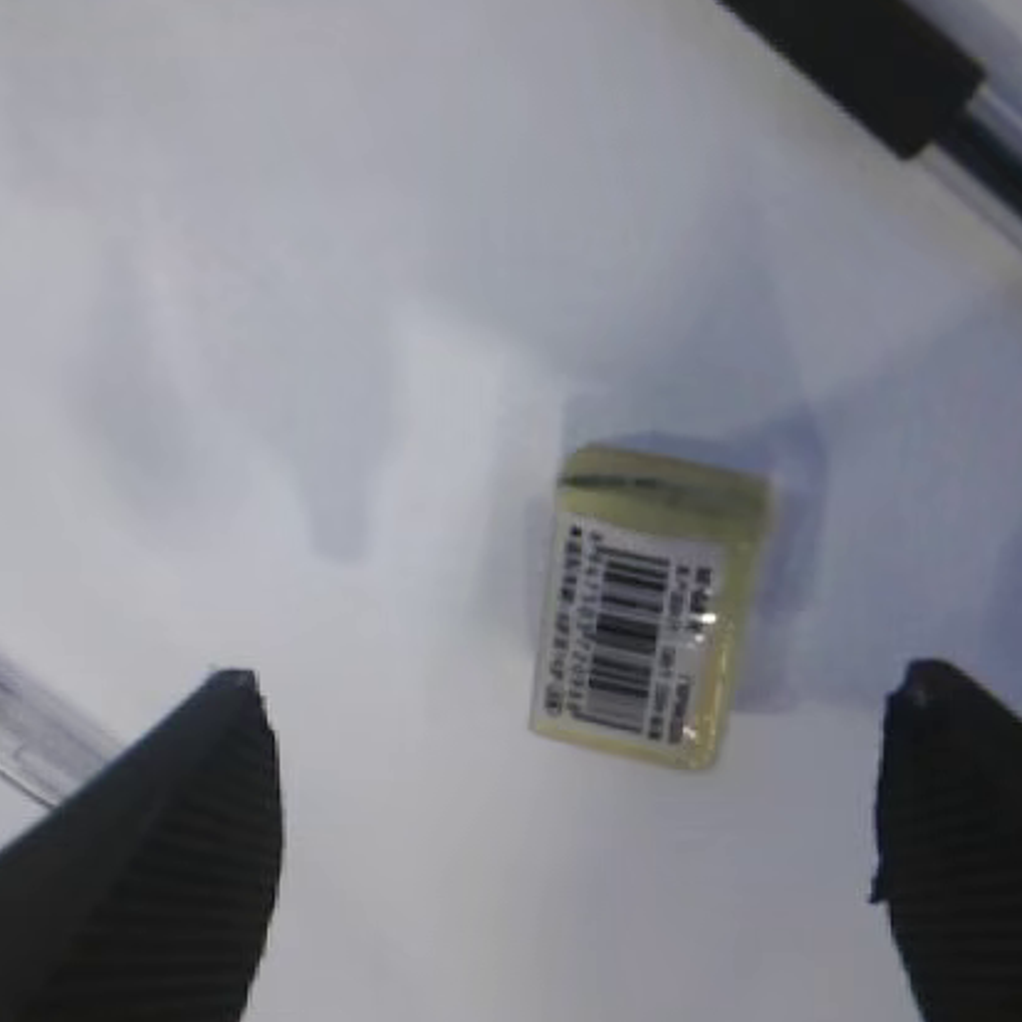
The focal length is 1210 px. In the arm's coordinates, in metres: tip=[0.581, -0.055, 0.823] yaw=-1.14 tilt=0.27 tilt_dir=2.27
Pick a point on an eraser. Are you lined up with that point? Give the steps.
Eraser: at (649, 607)
Spot straight below the gripper: (597, 630)
Offset right in the picture ≈ 0.005 m
Offset up in the picture ≈ 0.004 m
Picture right, in the arm's axes = (cos(yaw), sin(yaw)) = (cos(-1.14), sin(-1.14)) = (0.418, -0.909)
Picture up, in the arm's axes = (-sin(yaw), cos(yaw)) = (0.909, 0.418)
Move = offset right * picture right + offset up * picture up = 0.005 * (0.418, -0.909) + 0.004 * (0.909, 0.418) = (0.006, -0.003) m
New position = tip + move = (0.581, -0.055) + (0.006, -0.003) = (0.587, -0.058) m
Distance to move = sqrt(0.006^2 + (-0.003)^2) = 0.007 m
Lined up (within 0.02 m)? 0.007 < 0.02, so yes
